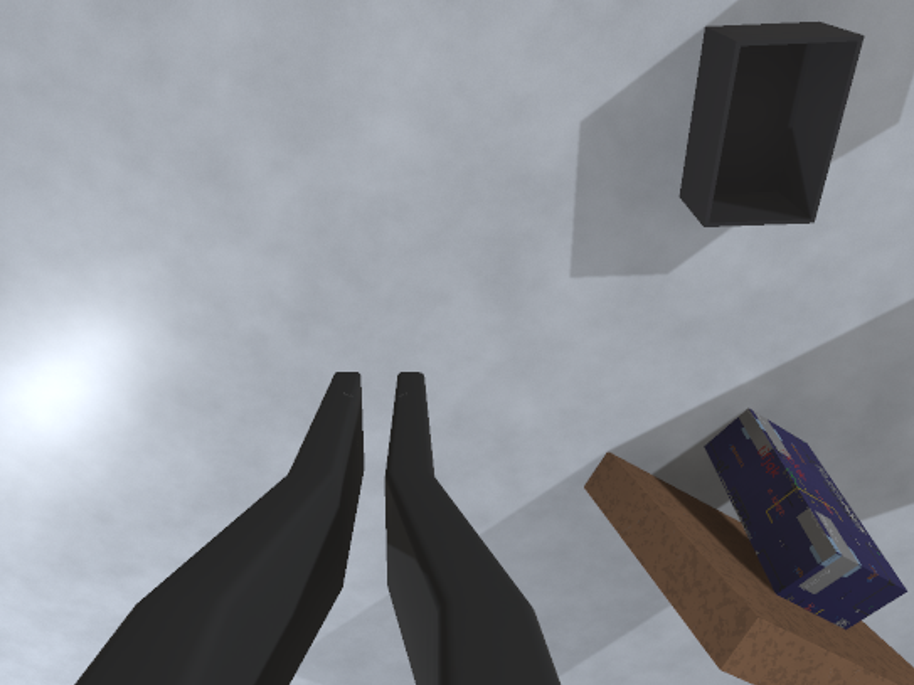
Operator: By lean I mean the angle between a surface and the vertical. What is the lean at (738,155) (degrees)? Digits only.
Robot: 90
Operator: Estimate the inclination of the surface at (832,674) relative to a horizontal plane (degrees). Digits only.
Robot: 19
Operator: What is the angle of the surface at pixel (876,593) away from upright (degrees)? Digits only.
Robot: 90
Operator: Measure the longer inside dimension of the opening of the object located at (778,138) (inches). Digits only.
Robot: 3.4
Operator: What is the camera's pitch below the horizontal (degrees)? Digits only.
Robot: 55
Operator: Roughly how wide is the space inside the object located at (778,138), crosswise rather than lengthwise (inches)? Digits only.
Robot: 2.0
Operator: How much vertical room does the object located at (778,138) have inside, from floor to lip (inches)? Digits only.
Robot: 1.5
